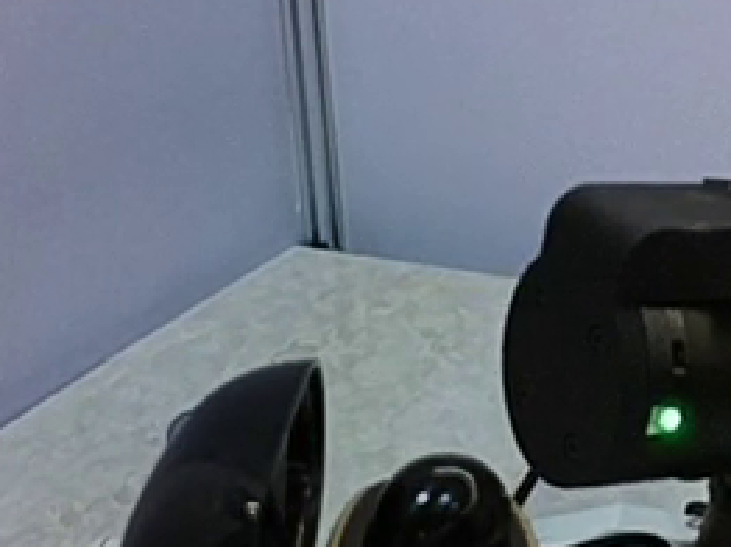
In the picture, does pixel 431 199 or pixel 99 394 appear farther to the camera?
pixel 431 199

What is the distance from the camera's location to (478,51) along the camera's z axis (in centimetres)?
82.1

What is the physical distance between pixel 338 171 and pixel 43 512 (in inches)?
20.04

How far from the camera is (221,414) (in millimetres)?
93

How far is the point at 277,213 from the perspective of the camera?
91.9 cm

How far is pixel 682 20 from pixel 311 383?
2.281 feet

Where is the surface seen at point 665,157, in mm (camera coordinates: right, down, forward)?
(249, -98, 763)

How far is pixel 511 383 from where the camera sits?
0.771ft

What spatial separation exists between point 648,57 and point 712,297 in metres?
0.59

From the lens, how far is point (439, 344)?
0.70 metres

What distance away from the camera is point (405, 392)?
0.64 m

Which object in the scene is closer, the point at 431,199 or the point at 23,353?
the point at 23,353

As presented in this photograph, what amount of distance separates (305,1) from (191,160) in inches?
7.97

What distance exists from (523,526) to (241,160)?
787 mm

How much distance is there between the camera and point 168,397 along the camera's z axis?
0.66 m

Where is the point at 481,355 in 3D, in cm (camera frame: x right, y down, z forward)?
(8.3, 5.9, 68.1)

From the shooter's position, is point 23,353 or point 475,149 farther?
point 475,149

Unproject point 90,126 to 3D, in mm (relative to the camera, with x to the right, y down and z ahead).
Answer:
(-209, -111, 699)

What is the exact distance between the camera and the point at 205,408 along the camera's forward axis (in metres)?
0.10

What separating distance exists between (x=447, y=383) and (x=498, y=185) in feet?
0.90

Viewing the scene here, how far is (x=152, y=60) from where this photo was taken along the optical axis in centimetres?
74.3
